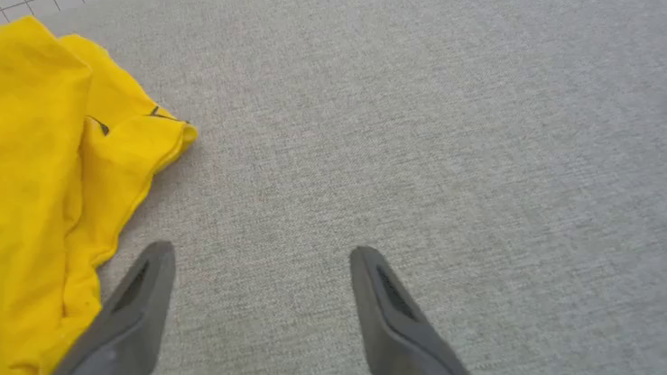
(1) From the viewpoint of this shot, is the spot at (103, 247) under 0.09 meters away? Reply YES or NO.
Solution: NO
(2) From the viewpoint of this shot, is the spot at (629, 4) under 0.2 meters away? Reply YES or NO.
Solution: NO
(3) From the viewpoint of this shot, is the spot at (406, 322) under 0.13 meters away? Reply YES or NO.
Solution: YES
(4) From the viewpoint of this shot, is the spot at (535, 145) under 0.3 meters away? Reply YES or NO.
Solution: YES
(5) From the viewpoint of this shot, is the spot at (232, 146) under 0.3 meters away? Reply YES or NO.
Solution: YES
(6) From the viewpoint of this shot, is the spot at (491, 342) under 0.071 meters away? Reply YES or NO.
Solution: NO
